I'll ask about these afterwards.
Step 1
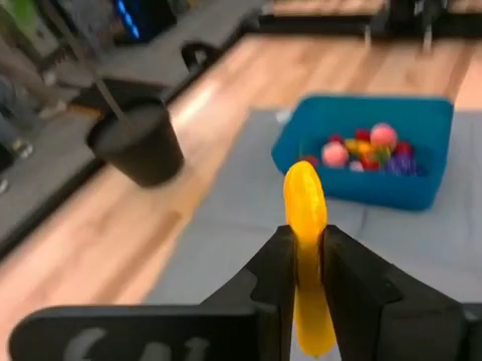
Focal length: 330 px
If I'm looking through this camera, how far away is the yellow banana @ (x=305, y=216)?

Estimated at 101 millimeters.

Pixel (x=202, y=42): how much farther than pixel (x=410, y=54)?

by 195 millimeters

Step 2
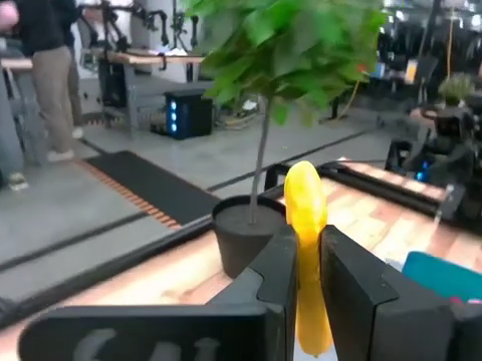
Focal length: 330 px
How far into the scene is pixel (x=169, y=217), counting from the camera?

It's about 2168 millimeters away.

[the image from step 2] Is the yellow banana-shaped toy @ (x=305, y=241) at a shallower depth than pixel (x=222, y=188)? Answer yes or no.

yes

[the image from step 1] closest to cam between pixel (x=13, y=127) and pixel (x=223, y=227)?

Pixel (x=223, y=227) is closer.

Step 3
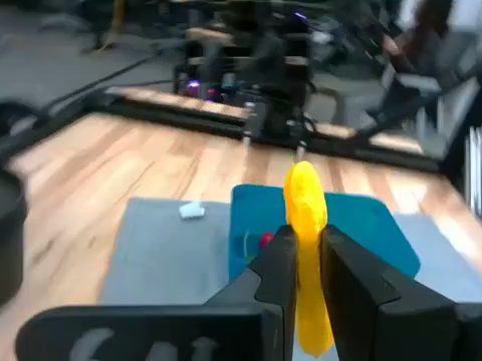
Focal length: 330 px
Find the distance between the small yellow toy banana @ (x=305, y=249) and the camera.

Somewhere near 99 millimeters.

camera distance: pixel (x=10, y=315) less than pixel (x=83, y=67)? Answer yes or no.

yes

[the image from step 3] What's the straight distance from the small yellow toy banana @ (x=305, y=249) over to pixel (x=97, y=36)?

approx 4597 millimeters

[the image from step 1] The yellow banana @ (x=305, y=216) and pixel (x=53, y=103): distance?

I get 3313 millimeters.

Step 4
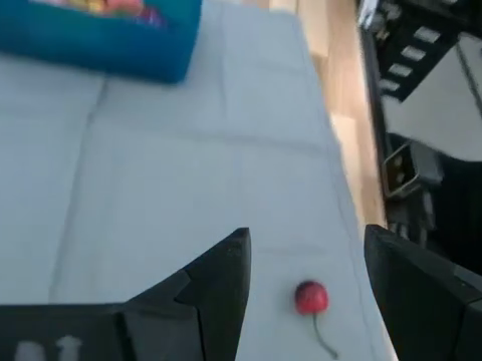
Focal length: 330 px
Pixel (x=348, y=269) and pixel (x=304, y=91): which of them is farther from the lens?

Pixel (x=304, y=91) is farther.

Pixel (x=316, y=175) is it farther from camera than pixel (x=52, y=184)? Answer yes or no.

yes

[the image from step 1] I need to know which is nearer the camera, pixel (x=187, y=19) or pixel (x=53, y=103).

Pixel (x=53, y=103).

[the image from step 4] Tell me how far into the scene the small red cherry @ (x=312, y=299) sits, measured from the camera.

The small red cherry @ (x=312, y=299) sits about 232 millimeters away.

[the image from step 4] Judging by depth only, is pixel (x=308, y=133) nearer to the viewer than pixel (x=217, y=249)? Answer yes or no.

no

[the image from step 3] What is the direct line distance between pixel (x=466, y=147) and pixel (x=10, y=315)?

approx 713 millimeters

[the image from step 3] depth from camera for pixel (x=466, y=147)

I'd estimate 582 millimeters.

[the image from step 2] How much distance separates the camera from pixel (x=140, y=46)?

That's 3305 millimeters.

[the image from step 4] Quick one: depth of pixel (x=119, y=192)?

259 millimeters or so.

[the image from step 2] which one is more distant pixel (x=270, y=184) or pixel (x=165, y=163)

It would be pixel (x=165, y=163).

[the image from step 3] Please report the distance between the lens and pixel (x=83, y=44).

Close to 4239 millimeters.

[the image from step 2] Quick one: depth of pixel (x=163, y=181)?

Pixel (x=163, y=181) sits about 2619 millimeters away.

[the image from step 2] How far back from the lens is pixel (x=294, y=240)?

92 millimeters or so.

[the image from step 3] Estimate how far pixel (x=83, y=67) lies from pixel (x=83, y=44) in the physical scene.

Around 921 millimeters, point to point.

